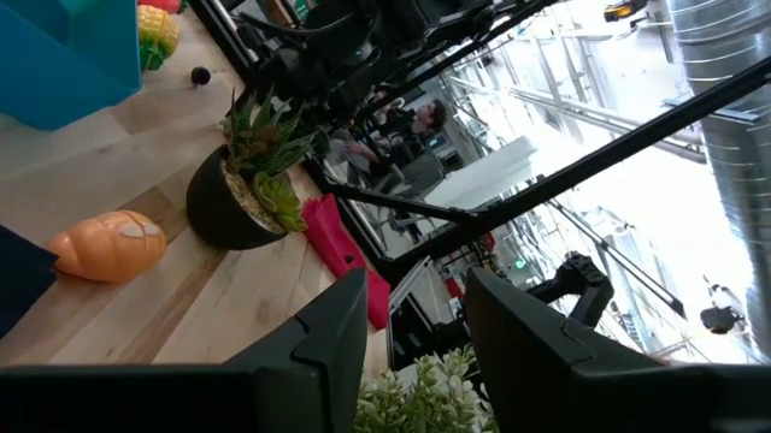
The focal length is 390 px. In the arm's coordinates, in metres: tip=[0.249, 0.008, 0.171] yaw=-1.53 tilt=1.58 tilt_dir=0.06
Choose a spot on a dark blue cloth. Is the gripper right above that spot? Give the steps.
Dark blue cloth: at (28, 277)
Where the gripper would land: below the image
Error right in the image ≈ -0.068 m
Error up in the image ≈ 0.077 m
Image right, in the arm's axes = (cos(yaw), sin(yaw)) = (cos(-1.53), sin(-1.53)) = (0.041, -0.999)
Image up, in the arm's axes = (-sin(yaw), cos(yaw)) = (0.999, 0.041)
Move = error right × image right + error up × image up = -0.068 × (0.041, -0.999) + 0.077 × (0.999, 0.041) = (0.074, 0.071) m
Goal = tip + move = (0.249, 0.008) + (0.074, 0.071) = (0.323, 0.079) m
Distance to move = √(0.074² + 0.071²) = 0.103 m
Lined up (within 0.02 m)? 0.103 ≥ 0.02, so no
